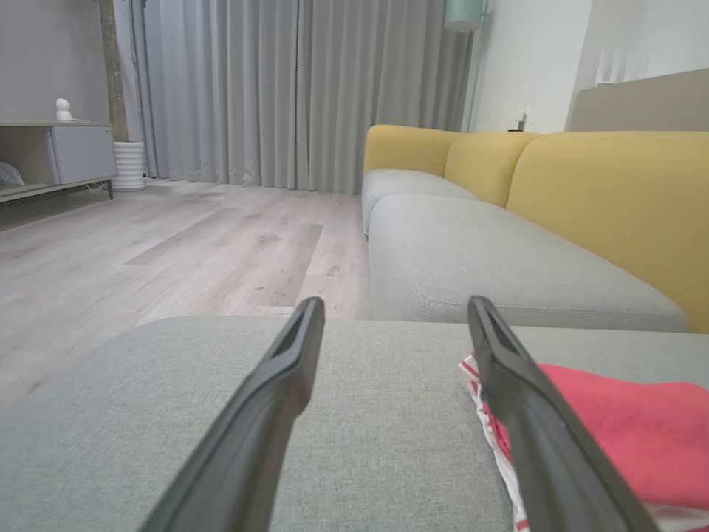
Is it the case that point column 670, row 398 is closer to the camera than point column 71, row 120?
Yes
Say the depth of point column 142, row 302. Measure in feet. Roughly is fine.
About 4 feet
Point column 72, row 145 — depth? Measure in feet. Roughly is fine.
About 7 feet
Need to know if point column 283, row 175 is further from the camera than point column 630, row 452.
Yes
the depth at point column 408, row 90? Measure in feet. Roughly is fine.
About 11 feet
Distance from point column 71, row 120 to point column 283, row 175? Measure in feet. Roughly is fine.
About 5 feet
